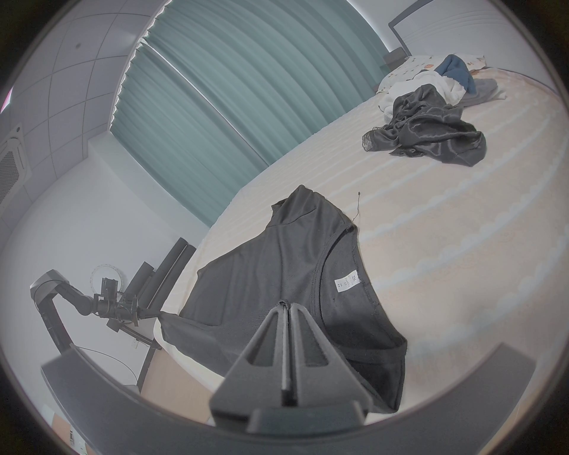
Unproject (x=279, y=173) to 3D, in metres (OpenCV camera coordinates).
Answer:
(-0.025, -0.320, 0.872)

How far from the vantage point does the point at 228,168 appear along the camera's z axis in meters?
1.81

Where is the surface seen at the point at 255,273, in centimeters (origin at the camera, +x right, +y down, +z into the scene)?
(-6.3, 9.9, 32.6)

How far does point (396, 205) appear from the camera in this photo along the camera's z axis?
0.669 ft

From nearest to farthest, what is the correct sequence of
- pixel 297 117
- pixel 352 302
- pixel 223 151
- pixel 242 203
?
1. pixel 352 302
2. pixel 242 203
3. pixel 297 117
4. pixel 223 151

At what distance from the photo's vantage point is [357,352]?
4.39 inches

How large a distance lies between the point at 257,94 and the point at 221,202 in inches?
60.88

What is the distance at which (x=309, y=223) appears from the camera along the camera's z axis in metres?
0.32

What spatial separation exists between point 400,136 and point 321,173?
0.26m

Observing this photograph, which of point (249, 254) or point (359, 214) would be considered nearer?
point (359, 214)

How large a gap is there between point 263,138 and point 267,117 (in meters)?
0.23

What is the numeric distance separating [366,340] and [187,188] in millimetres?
2618

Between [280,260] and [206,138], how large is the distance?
6.322 ft

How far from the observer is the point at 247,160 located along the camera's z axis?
1706mm

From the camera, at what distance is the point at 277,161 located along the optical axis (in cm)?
126.6

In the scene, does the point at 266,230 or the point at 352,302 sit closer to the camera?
the point at 352,302

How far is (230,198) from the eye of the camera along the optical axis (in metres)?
2.15

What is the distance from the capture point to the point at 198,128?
147.2 cm

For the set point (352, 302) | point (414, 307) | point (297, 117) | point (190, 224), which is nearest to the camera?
point (414, 307)

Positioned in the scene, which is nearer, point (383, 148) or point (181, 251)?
point (383, 148)

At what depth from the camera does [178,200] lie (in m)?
2.27

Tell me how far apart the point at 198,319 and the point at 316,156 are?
0.73m

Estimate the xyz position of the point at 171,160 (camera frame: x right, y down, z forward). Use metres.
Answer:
(-1.607, -0.950, 1.774)
